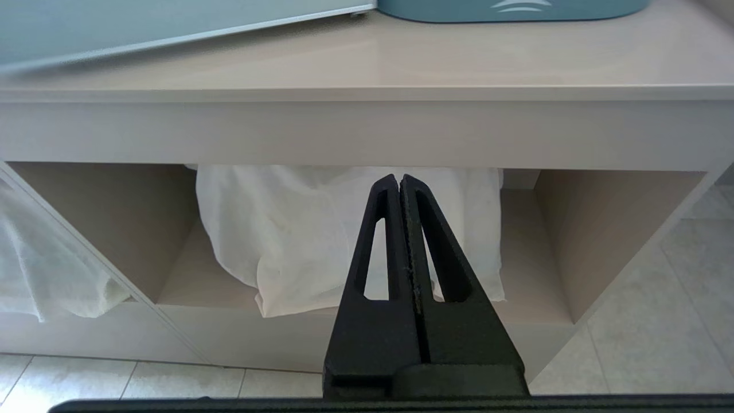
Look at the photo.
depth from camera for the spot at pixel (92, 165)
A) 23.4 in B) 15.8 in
A

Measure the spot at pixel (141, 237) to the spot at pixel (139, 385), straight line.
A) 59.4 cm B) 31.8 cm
A

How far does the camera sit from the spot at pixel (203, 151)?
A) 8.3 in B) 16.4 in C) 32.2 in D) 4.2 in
B

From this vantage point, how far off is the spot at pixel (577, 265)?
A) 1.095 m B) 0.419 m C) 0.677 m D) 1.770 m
C

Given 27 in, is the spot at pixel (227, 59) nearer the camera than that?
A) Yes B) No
A

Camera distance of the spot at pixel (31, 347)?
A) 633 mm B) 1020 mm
B

